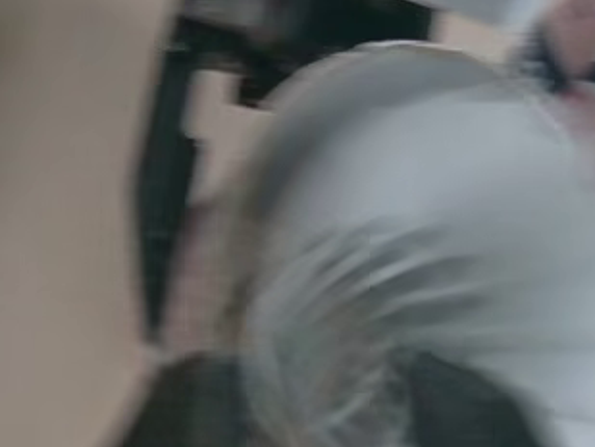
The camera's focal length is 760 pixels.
Q1. Does pixel (x=561, y=41) appear closer to the camera than pixel (x=166, y=141) in this picture? Return JSON.
A1. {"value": false}

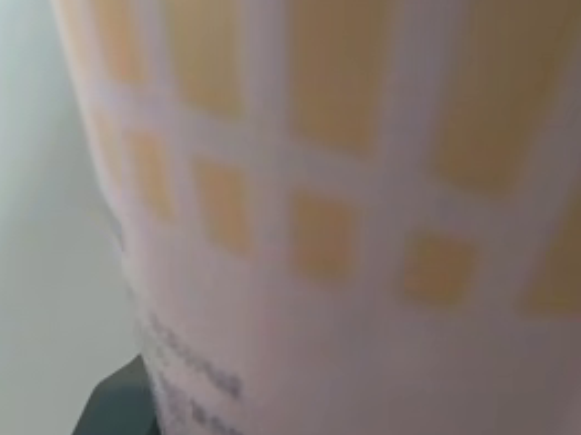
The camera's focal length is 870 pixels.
Q2. Does pixel (x=104, y=411) appear closer to the camera than pixel (x=445, y=142) in this picture? Return JSON.
A2. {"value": false}

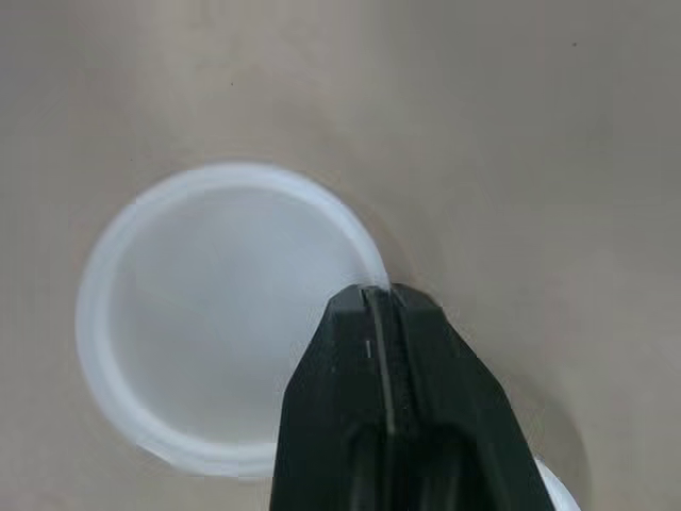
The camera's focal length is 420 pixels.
Q3. Does pixel (x=490, y=390) appear closer to the camera than pixel (x=369, y=135) in this picture? Return JSON.
A3. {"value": true}

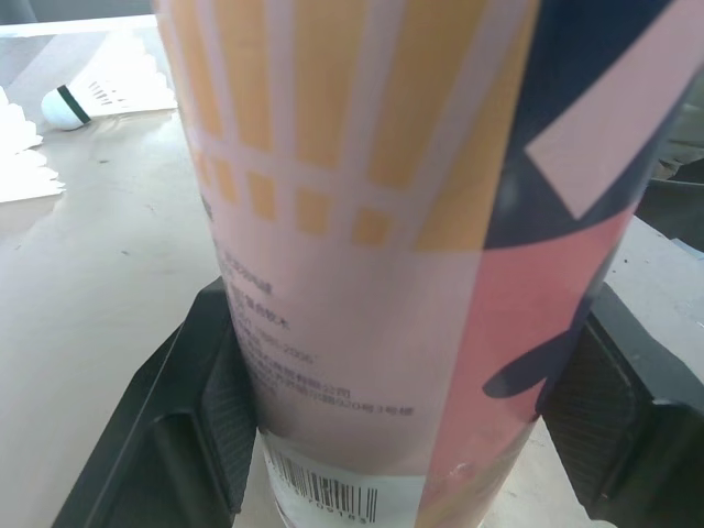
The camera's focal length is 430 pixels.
Q4. Does pixel (x=608, y=348) appear closer to the camera than pixel (x=668, y=33) in this picture? Return JSON.
A4. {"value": false}

